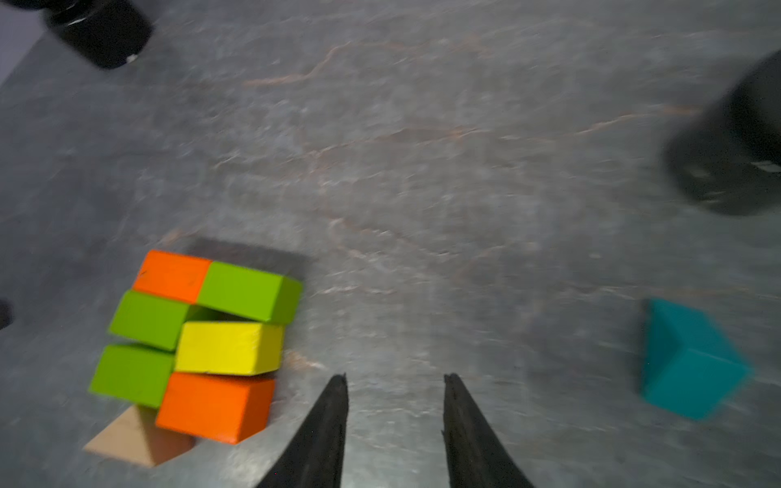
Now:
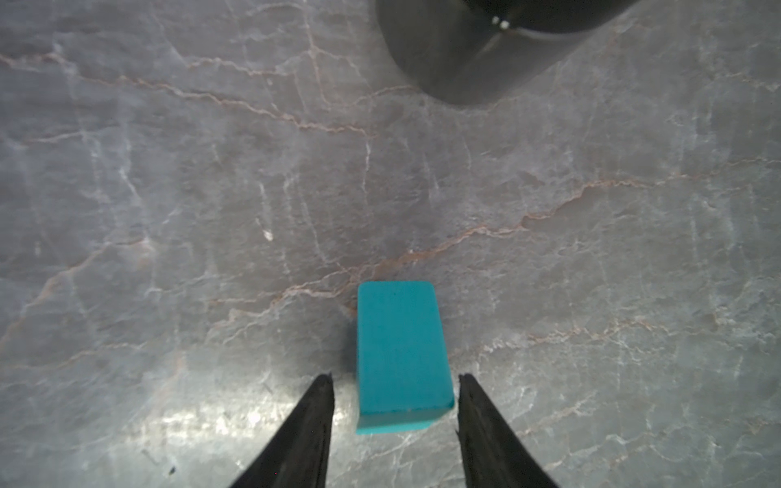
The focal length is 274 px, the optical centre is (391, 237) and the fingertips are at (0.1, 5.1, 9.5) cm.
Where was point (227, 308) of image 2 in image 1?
[566, 286]
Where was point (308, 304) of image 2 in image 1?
[614, 299]
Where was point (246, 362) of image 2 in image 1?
[571, 319]
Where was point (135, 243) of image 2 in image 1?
[528, 242]
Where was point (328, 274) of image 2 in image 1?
[628, 285]
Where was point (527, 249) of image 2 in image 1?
out of view
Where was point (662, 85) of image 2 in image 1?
out of view
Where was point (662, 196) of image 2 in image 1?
out of view
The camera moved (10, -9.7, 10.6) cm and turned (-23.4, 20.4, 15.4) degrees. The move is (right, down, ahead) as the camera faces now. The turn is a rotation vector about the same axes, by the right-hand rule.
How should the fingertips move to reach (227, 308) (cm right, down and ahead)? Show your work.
In image 1: (566, 286)
Lens distortion: small
With the camera's turn undone = (566, 286) rotated by (23.4, -20.4, -15.4) degrees = (446, 142)
Shift in x = 446 − 227 = 219 px
Pixels from centre = 446 − 391 = 55 px
Depth = (focal length × move right − pixels from centre × move ahead) / shift = (274 × 10 − 55 × 10.6) / 219 = (2740 − 583) / 219 = 2157 / 219 = 9.8 cm
Right of the camera ≈ -6.0 cm
Down from the camera ≈ 2.4 cm
Offset = (right, down, depth) − fingertips = (-6.0, 2.4, 9.8) − (0.1, 5.1, 9.5) = (-6.1, -2.7, 0.3) cm
Between the fingers? no
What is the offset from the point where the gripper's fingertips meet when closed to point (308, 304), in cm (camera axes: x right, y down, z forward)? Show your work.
In image 1: (614, 299)
Lens distortion: small
With the camera's turn undone = (614, 299) rotated by (23.4, -20.4, -15.4) degrees = (481, 144)
Shift in x = 481 − 308 = 173 px
Pixels from centre = 481 − 391 = 90 px
Depth = (focal length × move right − pixels from centre × move ahead) / shift = (274 × 10 − 90 × 10.6) / 173 = (2740 − 954) / 173 = 1786 / 173 = 10.3 cm
Right of the camera = (x − centre x) × depth / focal length = (308 − 391) × 10.3 / 274 = -3.1 cm
Down from the camera = (y − centre y) × depth / focal length = (304 − 237) × 10.3 / 274 = 2.5 cm
Offset = (right, down, depth) − fingertips = (-3.1, 2.5, 10.3) − (0.1, 5.1, 9.5) = (-3.2, -2.6, 0.8) cm
Between the fingers? no
